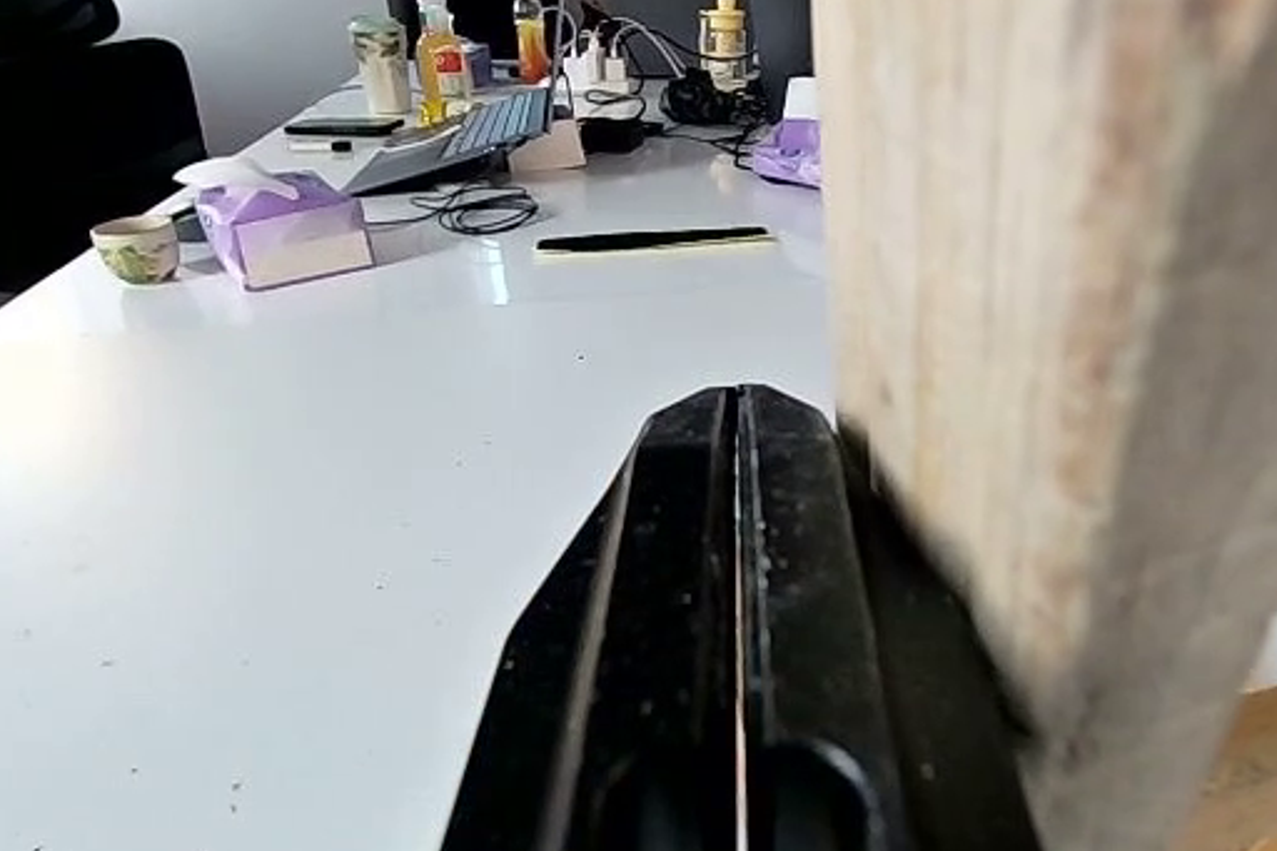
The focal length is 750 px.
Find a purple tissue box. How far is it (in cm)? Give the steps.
Position in the image: (273, 240)
Edges: (276, 194), (295, 281)
Size in pixels = √((295 - 276)² + (281 - 194)²) = 89 px
Actual size ≈ 6.9 cm
Distance = focal length × actual size / size in pixels = 750 × 6.9 / 89 = 58.1 cm
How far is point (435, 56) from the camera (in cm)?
108.4
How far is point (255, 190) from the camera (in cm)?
58.9
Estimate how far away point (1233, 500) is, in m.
0.055
